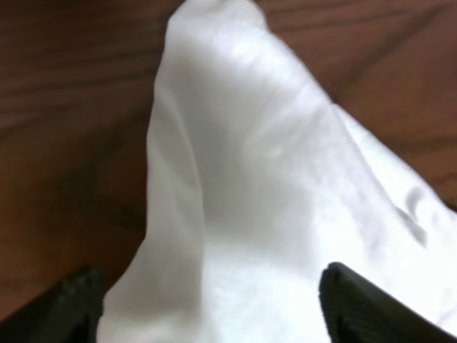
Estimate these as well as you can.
For a straight-on approach to the white garment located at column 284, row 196, shift the end effector 29 millimetres right and 0 millimetres up.
The white garment sits 135 millimetres from the camera.
